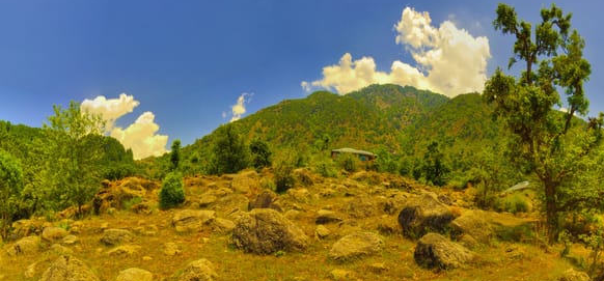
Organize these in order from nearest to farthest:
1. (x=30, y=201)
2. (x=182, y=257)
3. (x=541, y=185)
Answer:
(x=182, y=257) < (x=541, y=185) < (x=30, y=201)

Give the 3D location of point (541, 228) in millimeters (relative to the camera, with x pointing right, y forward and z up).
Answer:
(14151, 21385, -5290)

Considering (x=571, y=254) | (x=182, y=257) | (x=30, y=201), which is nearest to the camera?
(x=182, y=257)

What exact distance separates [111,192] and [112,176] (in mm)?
34608

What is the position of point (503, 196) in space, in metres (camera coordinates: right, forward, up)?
(21.93, 38.98, -6.19)

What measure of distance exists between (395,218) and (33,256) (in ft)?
63.2

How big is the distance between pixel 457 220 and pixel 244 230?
35.2ft

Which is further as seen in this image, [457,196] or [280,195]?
[457,196]

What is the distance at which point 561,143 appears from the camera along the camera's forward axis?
66.7 feet

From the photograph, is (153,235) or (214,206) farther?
(214,206)

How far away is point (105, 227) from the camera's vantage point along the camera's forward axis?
1904 centimetres

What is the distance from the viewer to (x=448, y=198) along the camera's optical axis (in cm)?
3267

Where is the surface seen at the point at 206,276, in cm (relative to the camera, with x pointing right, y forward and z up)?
(-347, 1175, -488)

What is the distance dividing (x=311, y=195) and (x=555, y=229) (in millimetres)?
15711

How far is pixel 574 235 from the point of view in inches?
876

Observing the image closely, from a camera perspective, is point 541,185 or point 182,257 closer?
point 182,257

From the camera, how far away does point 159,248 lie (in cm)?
1593

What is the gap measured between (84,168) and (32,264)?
10796mm

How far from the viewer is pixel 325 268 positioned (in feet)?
44.8

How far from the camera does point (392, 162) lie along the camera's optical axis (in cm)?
6036

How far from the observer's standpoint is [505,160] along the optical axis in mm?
22785

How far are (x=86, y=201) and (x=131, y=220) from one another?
4998mm

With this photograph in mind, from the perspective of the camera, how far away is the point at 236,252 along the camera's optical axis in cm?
1546
